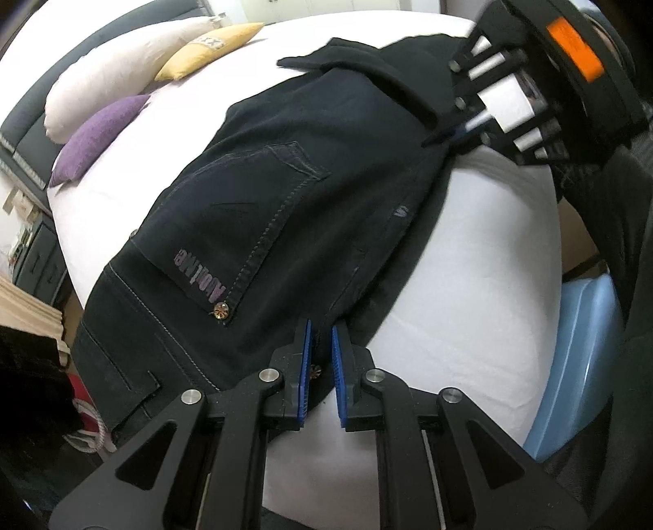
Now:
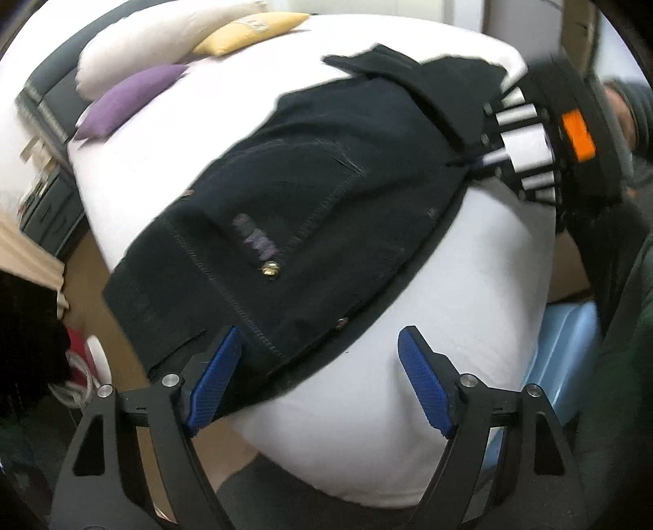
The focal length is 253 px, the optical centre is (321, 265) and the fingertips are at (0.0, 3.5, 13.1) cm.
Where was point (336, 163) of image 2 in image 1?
[288, 170]
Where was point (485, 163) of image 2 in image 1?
[467, 131]
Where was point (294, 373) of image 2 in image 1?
[270, 428]
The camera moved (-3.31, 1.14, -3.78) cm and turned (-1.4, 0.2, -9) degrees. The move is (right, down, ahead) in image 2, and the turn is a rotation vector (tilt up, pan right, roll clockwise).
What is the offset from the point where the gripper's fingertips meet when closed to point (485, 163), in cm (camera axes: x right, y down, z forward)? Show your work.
Match in image 1: (467, 131)
Lens distortion: too large to triangulate
Depth: about 19.4 cm
Right of the camera: about 16.1 cm
Down from the camera: about -10.0 cm
Offset = (right, down, depth) - fingertips = (16.1, -10.0, 19.4) - (0.0, 3.5, 13.1) = (16.1, -13.5, 6.3) cm
If I closed now, would that point be between the fingertips? no
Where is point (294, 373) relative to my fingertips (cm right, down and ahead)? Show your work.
Match in image 1: (270, 428)
Lens distortion: too large to triangulate
Depth: about 15.7 cm
Right of the camera: about -1.7 cm
Down from the camera: about 7.2 cm
Offset = (right, down, depth) - fingertips = (-1.7, 7.2, 15.7) - (0.0, 3.5, 13.1) = (-1.7, 3.7, 2.6) cm
If I closed now, would that point be between the fingertips? no
